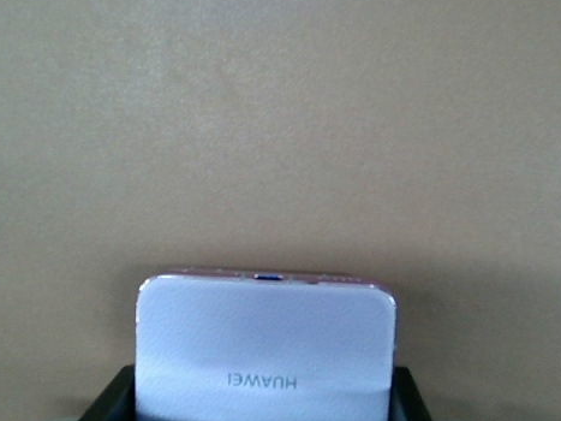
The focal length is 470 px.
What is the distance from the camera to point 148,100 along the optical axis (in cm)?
14.6

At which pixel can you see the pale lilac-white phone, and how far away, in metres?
(266, 375), 0.133 metres

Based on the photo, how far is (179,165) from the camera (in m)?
0.147

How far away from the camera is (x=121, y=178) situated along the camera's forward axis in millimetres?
147

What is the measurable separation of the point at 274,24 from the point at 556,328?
13.4 centimetres

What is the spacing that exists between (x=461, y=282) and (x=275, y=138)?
7.5 cm

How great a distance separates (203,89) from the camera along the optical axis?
14.6cm

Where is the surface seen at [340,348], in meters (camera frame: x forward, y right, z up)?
(0.131, 0.017, -0.039)

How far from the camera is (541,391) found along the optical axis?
0.486ft

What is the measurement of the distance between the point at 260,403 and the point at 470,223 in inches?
3.36

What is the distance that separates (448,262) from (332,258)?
0.123ft

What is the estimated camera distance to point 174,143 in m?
0.147

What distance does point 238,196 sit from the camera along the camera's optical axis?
147 millimetres

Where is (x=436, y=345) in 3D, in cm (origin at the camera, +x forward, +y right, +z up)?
(14.8, 5.1, -4.4)

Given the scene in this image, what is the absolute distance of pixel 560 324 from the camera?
147 millimetres
